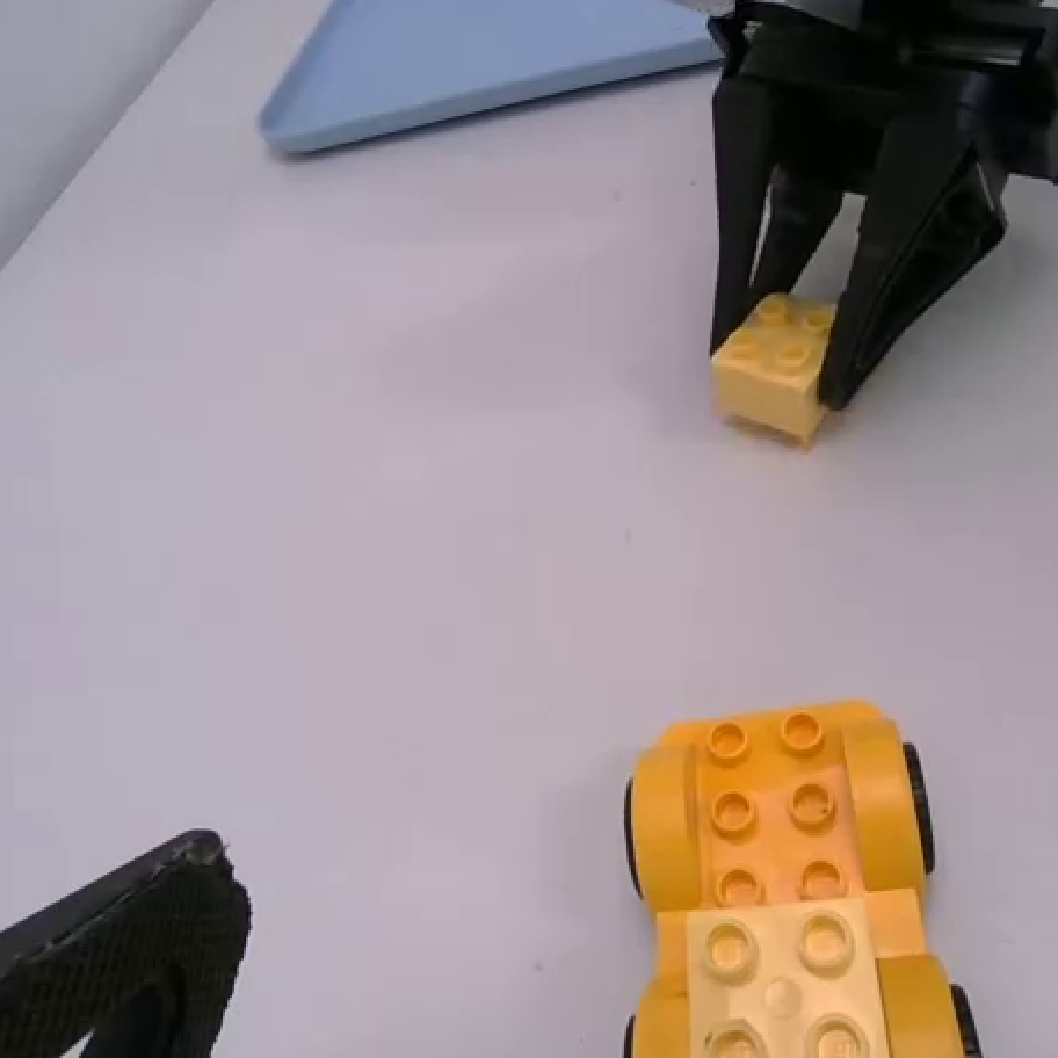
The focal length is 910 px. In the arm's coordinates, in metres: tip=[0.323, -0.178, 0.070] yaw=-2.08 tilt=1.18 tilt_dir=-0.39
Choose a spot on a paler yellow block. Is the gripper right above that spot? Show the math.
Paler yellow block: at (785, 998)
Where the gripper would land: (790, 1035)
Gap right in the picture ≈ 0.000 m
Gap up in the picture ≈ 0.006 m
Picture right, in the arm's axes = (cos(yaw), sin(yaw)) = (cos(-2.08), sin(-2.08)) = (-0.487, -0.873)
Picture up, in the arm's axes = (-sin(yaw), cos(yaw)) = (0.873, -0.487)
Move = gap right × picture right + gap up × picture up = 0.000 × (-0.487, -0.873) + 0.006 × (0.873, -0.487) = (0.005, -0.003) m
Goal = tip + move = (0.323, -0.178) + (0.005, -0.003) = (0.328, -0.181) m
Length of the move = √(0.005² + (-0.003)²) = 0.006 m
Lined up (within 0.02 m)? 0.006 < 0.02, so yes
